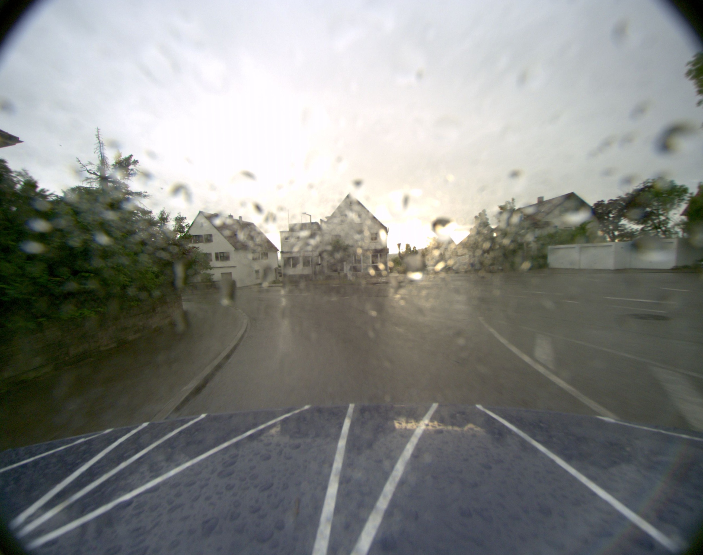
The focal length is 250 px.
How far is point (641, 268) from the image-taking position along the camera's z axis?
22539mm

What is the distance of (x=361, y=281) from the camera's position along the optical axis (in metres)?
25.5

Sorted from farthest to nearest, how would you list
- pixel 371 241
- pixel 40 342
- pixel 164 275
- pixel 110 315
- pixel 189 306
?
pixel 371 241, pixel 189 306, pixel 164 275, pixel 110 315, pixel 40 342

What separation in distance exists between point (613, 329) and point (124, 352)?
11.6 meters

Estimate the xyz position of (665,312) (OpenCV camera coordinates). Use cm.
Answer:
(831, 85, 657)

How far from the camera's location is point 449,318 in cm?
754

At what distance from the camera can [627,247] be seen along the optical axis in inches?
915

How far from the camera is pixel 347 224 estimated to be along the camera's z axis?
3412 cm

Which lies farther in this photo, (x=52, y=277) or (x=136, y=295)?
(x=136, y=295)

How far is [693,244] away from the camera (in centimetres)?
2088

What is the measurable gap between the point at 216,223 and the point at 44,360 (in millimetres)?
37617

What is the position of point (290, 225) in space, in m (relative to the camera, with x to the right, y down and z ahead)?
(-8.80, -7.82, 35.00)

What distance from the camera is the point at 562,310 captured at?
7.60 m

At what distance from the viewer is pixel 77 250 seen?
5510mm

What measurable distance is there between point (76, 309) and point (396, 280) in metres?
20.5

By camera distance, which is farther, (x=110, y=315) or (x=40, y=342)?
(x=110, y=315)

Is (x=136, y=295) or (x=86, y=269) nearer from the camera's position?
(x=86, y=269)

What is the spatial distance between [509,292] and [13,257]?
15920mm

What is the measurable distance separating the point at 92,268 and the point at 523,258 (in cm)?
3430

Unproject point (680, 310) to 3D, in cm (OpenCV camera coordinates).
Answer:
(870, 81, 656)

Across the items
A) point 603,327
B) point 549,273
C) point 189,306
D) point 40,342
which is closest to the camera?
point 40,342

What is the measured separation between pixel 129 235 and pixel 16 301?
3.86 meters

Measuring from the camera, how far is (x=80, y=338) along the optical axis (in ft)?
16.9
